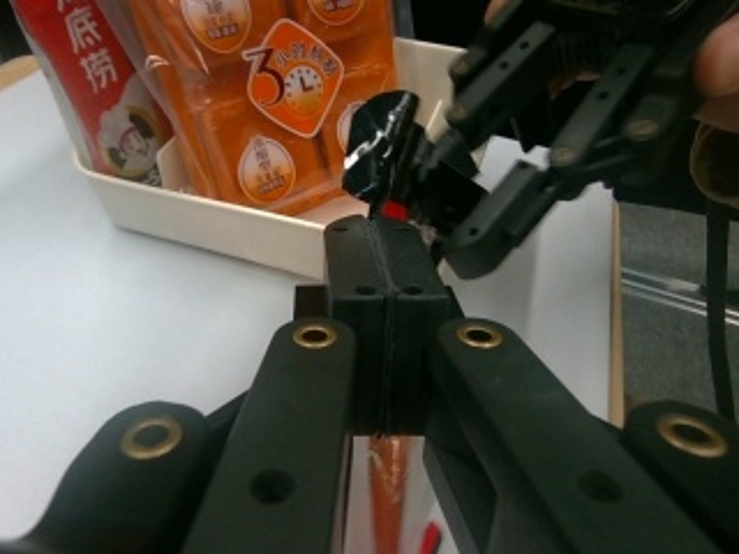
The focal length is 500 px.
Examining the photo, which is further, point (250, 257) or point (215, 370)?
point (250, 257)

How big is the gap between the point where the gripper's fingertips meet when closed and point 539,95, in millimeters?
137

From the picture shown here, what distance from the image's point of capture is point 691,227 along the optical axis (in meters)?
1.46

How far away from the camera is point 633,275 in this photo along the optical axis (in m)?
1.31

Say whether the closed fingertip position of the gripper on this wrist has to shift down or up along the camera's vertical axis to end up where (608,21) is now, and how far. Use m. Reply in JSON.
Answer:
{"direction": "up", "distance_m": 0.081}

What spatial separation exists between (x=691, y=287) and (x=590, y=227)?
1140mm

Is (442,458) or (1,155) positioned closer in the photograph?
(442,458)

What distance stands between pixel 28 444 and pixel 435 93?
11.64 inches

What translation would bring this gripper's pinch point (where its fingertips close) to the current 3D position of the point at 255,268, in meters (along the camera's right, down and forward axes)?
(-0.066, 0.000, 0.190)

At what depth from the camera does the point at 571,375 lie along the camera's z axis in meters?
0.27

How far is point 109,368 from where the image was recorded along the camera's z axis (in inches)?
9.64

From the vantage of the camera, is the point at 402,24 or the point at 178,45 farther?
the point at 402,24

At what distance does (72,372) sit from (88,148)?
121mm

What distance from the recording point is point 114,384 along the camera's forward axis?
0.785ft

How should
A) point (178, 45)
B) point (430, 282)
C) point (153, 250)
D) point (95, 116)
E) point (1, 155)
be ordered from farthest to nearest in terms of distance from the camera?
point (1, 155) > point (153, 250) > point (95, 116) > point (178, 45) > point (430, 282)

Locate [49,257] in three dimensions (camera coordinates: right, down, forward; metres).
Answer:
(-0.195, -0.012, 0.291)

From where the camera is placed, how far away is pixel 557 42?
192 millimetres

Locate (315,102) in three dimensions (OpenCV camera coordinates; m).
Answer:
(-0.031, -0.098, 0.280)

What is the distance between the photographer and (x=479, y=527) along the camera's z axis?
6.7 cm

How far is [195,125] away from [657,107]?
19.8 cm

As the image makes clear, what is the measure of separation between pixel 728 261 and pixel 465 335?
1576mm

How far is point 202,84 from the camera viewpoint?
0.789 ft

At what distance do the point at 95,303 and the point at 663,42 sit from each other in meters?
0.28

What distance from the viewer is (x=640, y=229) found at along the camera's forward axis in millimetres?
1440

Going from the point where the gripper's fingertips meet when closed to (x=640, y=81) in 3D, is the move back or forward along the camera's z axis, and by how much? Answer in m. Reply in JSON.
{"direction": "forward", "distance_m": 0.054}

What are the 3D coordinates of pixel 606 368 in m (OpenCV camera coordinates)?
(0.125, 0.049, 0.275)

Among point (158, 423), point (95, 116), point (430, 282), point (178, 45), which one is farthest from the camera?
point (95, 116)
